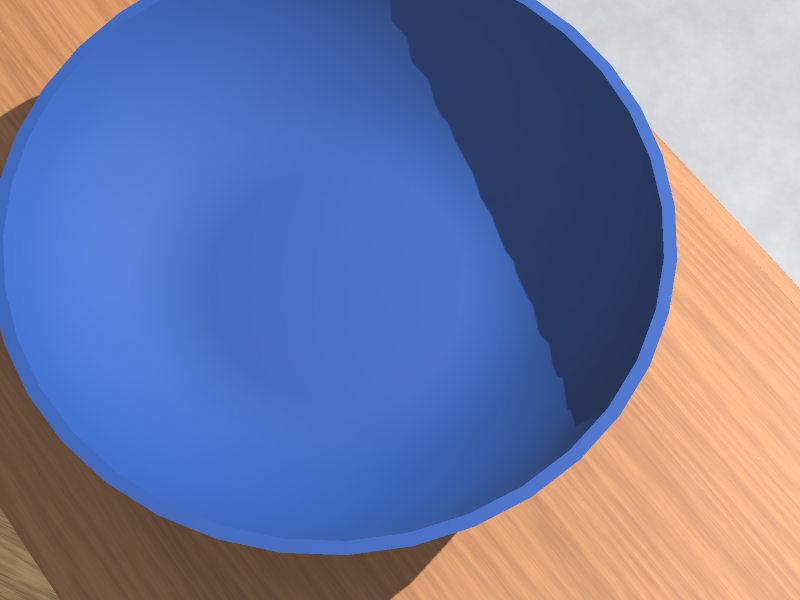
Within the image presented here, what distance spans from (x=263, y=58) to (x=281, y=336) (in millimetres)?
73

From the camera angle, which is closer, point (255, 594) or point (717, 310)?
point (255, 594)

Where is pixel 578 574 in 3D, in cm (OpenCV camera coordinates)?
(4.1, 6.3, 35.7)

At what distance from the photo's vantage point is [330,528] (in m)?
0.335

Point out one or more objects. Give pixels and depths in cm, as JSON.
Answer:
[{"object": "bowl", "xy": [334, 262], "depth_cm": 38.6}]

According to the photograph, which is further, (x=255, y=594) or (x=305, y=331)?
(x=305, y=331)

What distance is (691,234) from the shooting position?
0.394 m

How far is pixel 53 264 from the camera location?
366 mm

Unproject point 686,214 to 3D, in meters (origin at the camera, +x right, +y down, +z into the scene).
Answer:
(0.073, -0.022, 0.396)

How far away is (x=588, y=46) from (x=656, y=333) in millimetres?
76

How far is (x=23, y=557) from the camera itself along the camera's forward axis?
3.162 feet

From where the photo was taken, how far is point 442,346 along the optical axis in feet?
1.234

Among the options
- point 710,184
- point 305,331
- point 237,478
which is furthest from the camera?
point 710,184

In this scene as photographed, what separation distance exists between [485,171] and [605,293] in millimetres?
49

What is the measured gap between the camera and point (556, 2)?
1.961m

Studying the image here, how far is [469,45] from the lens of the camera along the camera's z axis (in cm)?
39.2

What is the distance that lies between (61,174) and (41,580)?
0.634 metres

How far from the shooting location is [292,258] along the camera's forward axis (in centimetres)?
38.6
